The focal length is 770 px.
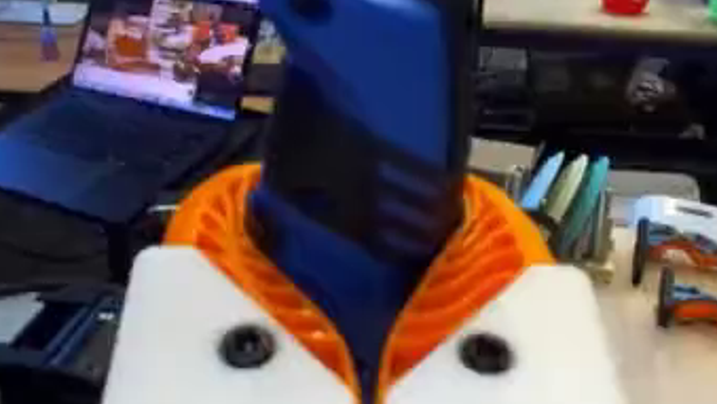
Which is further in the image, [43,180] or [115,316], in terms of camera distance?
[43,180]

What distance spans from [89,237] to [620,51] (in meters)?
1.687

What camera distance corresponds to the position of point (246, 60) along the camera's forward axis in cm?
106.9

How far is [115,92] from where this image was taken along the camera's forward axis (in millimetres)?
1168

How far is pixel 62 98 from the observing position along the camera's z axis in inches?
46.47

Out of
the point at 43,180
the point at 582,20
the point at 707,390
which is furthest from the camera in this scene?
the point at 582,20

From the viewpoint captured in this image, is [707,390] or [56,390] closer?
[56,390]

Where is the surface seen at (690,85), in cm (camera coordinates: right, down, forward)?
(117.8, -41.5, 272.6)

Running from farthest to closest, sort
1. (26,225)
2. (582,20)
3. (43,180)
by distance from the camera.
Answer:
(26,225) > (582,20) > (43,180)

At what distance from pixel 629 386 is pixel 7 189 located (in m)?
0.740

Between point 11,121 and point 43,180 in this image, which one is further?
point 11,121

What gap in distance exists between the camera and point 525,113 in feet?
9.491

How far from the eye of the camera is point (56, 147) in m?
1.045

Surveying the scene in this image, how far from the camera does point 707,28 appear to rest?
2.093 metres

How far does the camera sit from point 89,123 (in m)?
1.101

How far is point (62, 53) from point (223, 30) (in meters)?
0.800

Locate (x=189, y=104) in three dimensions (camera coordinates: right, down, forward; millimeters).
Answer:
(-243, -140, 1102)

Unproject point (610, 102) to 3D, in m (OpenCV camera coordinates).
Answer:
(0.913, -0.363, 2.793)

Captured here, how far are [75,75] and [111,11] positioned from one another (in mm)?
118

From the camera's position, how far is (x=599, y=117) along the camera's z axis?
2770mm

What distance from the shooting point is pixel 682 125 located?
8.834ft

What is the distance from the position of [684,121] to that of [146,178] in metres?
2.231

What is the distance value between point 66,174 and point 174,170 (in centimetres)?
13.6
